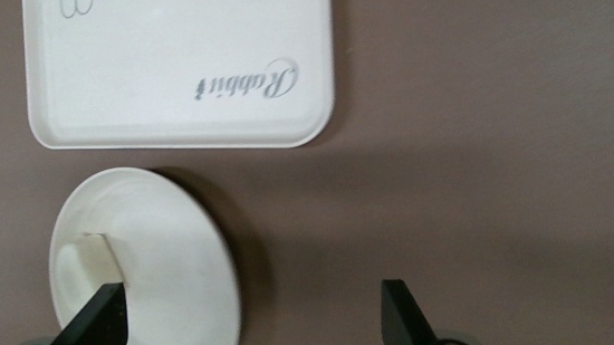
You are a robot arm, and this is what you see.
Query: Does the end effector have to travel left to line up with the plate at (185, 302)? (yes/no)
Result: Yes.
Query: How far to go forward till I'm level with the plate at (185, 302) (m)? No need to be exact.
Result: 0.17 m.
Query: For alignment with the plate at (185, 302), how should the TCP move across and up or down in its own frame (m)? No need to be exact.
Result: 0.07 m to the left; 0.10 m down.
